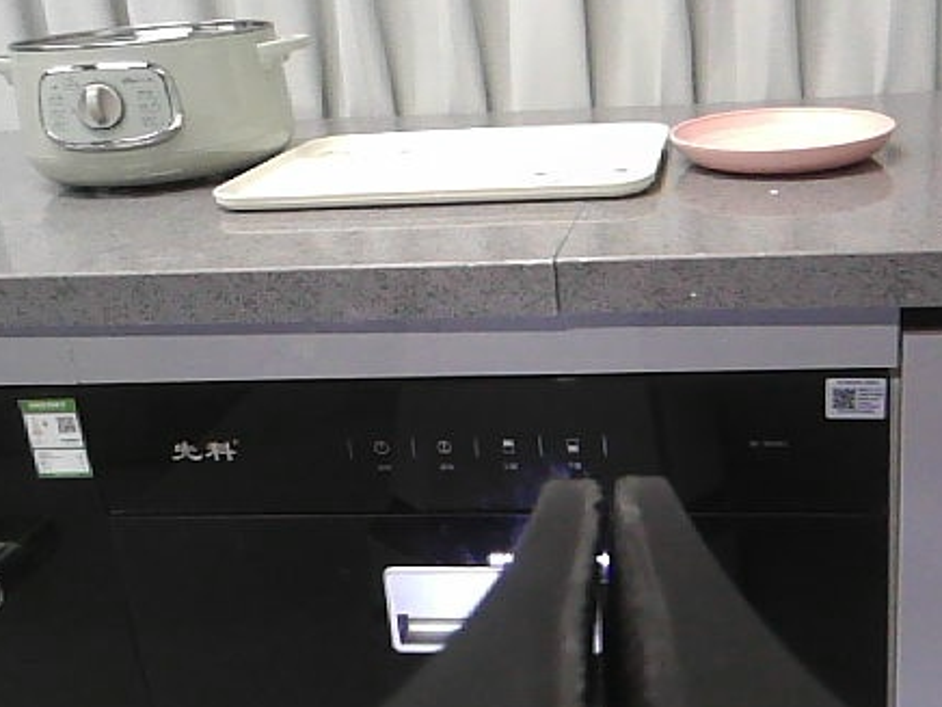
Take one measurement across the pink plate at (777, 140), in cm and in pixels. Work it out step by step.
Actual span: about 18.0 cm
Opposite edges: (675, 145), (889, 135)
Span in the image = sqrt((889 - 675)^2 + (145 - 135)^2) = 214 px
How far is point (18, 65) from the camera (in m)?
0.972
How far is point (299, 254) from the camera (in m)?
0.773
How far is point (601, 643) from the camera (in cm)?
11.0
